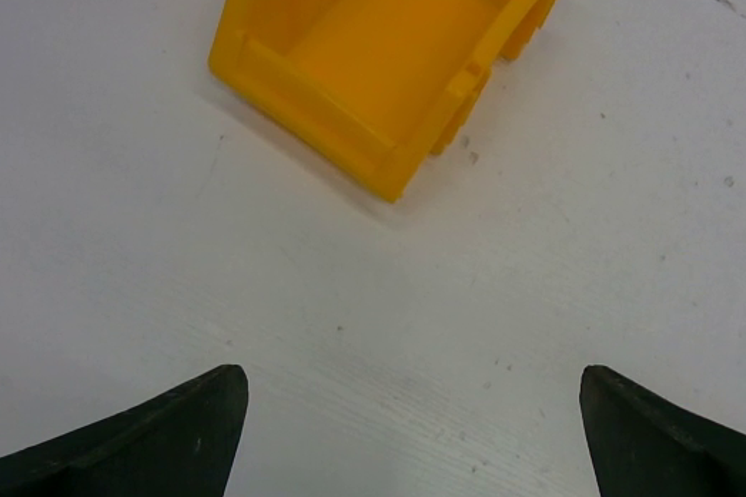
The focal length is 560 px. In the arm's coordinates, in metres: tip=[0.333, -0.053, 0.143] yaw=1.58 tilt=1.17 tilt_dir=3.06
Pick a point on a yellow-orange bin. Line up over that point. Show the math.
Yellow-orange bin: pixel (367, 59)
Where the gripper would land: (361, 449)
Offset right in the image ≈ -0.008 m
Offset up in the image ≈ 0.228 m
Image right, in the arm's axes = (cos(yaw), sin(yaw)) = (cos(1.58), sin(1.58)) = (-0.009, 1.000)
Image up, in the arm's axes = (-sin(yaw), cos(yaw)) = (-1.000, -0.009)
Move = offset right · image right + offset up · image up = -0.008 · (-0.009, 1.000) + 0.228 · (-1.000, -0.009) = (-0.228, -0.010) m
New position = tip + move = (0.333, -0.053) + (-0.228, -0.010) = (0.105, -0.063) m
Length of the move = √((-0.228)² + (-0.010)²) = 0.228 m
Lined up to begin with (within 0.02 m)? 0.228 ≥ 0.02, so no
